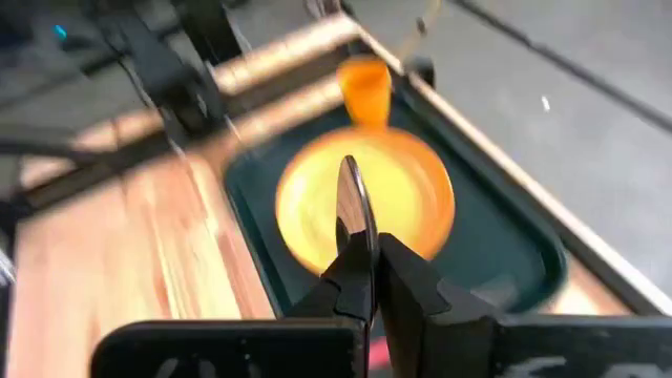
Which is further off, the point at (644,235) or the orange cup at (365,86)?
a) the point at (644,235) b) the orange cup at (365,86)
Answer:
a
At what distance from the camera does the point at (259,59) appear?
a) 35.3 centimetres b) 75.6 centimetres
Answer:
b
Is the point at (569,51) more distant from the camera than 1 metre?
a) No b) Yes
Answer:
b
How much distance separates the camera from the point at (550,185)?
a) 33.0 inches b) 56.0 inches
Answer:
b
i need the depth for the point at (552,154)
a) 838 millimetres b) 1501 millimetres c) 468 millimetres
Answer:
b
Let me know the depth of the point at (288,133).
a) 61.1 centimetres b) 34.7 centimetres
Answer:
a
